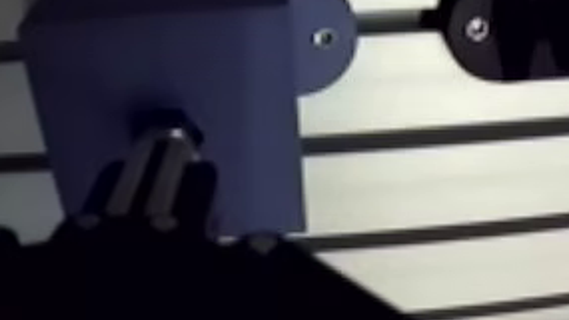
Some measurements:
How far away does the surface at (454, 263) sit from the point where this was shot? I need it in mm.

~335 mm

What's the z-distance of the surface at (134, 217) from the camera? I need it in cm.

~14.1 cm

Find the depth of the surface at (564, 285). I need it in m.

~0.345 m

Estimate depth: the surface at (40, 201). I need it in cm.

~31.5 cm

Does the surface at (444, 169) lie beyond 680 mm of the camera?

no

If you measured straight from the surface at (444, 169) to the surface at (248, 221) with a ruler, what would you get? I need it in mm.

~109 mm

